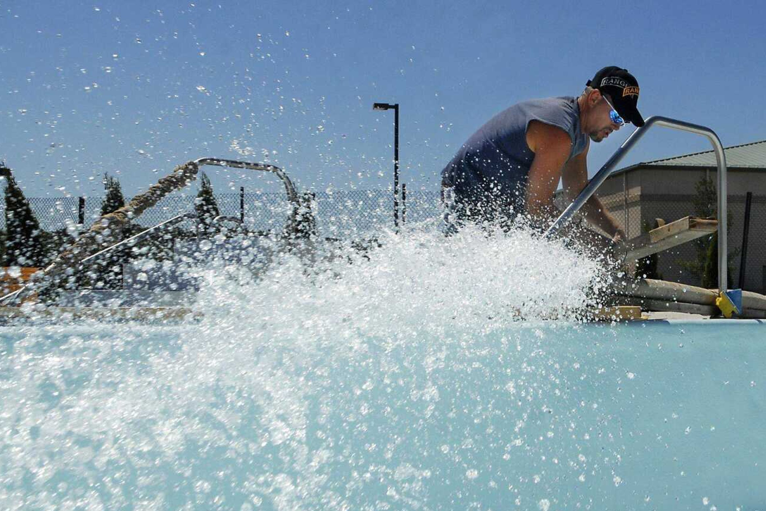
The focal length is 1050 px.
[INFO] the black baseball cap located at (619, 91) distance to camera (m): 4.13
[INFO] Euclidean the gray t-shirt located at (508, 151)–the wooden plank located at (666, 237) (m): 0.73
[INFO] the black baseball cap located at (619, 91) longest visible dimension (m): 0.27
